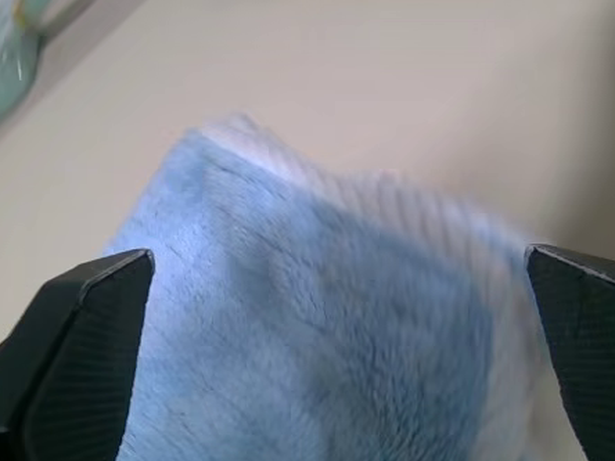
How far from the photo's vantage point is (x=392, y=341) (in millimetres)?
114

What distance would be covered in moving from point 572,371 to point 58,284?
0.079 meters

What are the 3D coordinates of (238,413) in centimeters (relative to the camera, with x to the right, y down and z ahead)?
(-1.8, 4.7, 13.9)

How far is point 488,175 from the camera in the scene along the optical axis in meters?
0.162

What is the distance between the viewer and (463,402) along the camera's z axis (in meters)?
0.104

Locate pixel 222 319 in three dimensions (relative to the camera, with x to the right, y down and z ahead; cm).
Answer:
(-2.4, 2.5, 15.4)

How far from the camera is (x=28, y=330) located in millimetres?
65

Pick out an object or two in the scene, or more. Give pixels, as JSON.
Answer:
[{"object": "towel", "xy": [317, 374]}]

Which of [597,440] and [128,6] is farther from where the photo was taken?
[128,6]

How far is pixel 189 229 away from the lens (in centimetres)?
15.8

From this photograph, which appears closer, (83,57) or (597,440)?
(597,440)

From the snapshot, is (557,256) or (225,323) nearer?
(557,256)

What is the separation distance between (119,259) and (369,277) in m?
0.056

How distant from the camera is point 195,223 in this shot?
157mm

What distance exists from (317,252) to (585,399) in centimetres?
6.4

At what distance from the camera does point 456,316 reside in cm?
11.1

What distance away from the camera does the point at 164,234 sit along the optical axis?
0.531 ft

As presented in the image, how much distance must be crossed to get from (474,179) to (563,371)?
0.265 ft
